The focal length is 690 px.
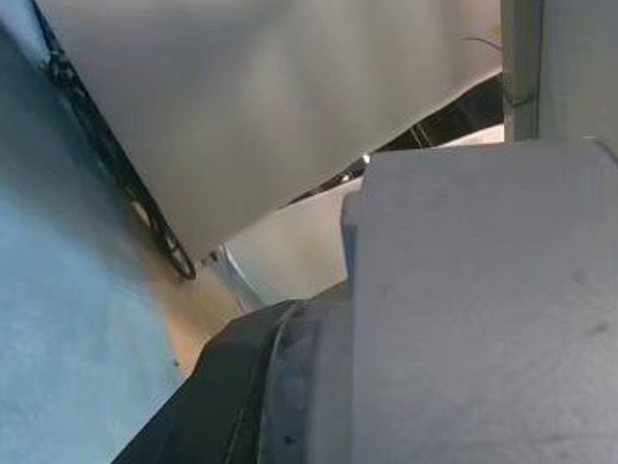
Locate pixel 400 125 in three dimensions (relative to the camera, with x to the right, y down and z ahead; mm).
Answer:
(109, -124, 797)

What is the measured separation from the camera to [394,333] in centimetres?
6.4

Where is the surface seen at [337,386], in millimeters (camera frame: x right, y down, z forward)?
(3, 16, 68)

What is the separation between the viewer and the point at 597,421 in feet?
0.189

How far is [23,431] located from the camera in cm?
30.6

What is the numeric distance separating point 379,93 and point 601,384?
729 mm

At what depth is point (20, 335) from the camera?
0.351 m

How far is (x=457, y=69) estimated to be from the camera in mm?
773

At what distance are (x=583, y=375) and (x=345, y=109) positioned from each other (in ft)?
2.370

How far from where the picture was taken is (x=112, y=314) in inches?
18.85

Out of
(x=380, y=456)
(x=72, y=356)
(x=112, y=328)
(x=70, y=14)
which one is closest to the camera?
(x=380, y=456)

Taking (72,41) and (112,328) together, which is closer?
(112,328)

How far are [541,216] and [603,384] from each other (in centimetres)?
1.9

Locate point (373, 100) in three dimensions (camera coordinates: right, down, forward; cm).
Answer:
(7.6, -14.7, 77.1)

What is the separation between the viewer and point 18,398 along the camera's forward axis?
1.045 feet

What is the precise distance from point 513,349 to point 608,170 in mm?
27

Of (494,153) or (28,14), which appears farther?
(28,14)

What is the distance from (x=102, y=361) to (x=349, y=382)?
14.95 inches

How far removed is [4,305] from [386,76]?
51.2 cm

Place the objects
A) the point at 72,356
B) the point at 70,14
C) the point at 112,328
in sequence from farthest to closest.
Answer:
the point at 70,14, the point at 112,328, the point at 72,356

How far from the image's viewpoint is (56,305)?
40.7 cm

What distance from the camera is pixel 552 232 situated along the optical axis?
0.068 meters

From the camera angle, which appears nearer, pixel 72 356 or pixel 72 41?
pixel 72 356
